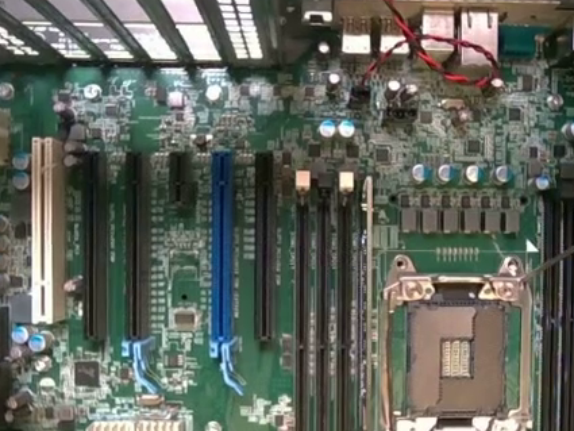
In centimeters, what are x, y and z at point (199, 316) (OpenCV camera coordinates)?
(-4.3, 5.0, 26.3)

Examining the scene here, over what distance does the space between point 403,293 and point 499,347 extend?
5.7 centimetres

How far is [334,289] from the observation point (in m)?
0.261

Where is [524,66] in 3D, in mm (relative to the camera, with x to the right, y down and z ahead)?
(120, -75, 264)

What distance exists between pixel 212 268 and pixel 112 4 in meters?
0.118

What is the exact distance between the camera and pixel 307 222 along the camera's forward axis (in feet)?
0.858

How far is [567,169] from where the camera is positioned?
10.06 inches

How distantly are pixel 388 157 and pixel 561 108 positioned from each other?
9.2 cm

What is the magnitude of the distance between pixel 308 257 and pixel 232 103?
84mm

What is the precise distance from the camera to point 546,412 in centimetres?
25.2

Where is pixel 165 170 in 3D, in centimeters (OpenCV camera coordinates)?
(-5.9, -2.2, 26.7)

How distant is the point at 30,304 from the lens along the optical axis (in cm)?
26.2

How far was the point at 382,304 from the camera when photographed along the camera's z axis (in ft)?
0.852

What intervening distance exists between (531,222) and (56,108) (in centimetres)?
23.7

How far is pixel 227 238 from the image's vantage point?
0.257 metres

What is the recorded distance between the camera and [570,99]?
263 mm

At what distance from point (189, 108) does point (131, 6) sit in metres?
0.068

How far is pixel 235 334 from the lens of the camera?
26.2 centimetres

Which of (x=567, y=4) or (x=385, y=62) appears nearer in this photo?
(x=567, y=4)
